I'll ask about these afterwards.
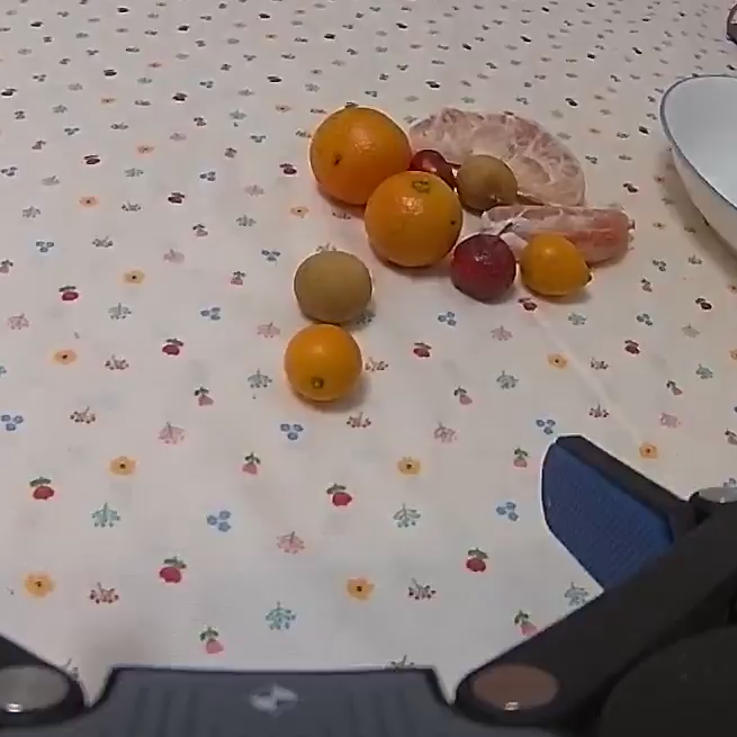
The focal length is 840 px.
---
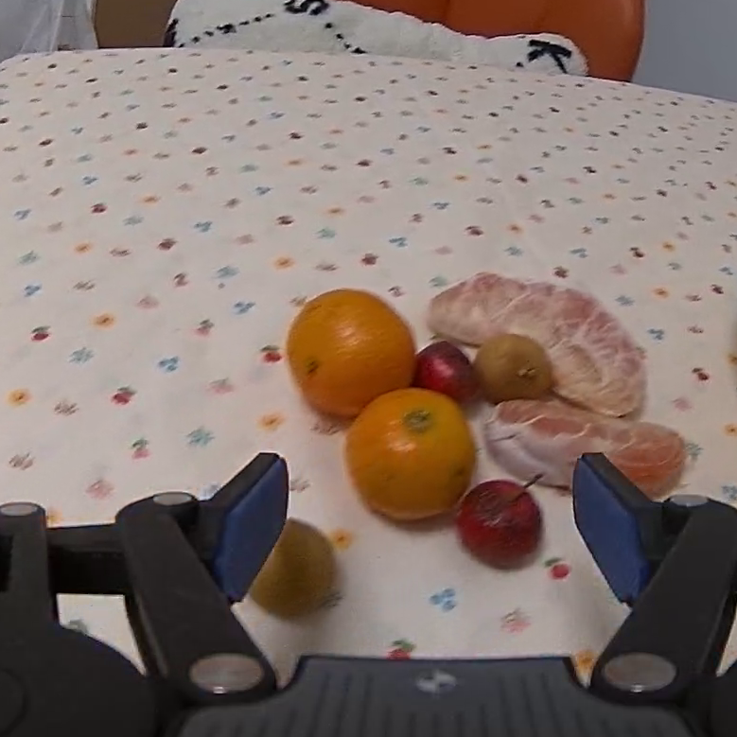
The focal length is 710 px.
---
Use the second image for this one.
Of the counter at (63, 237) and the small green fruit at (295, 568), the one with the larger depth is the counter.
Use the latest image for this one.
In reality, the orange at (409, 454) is 0.038 meters wide.
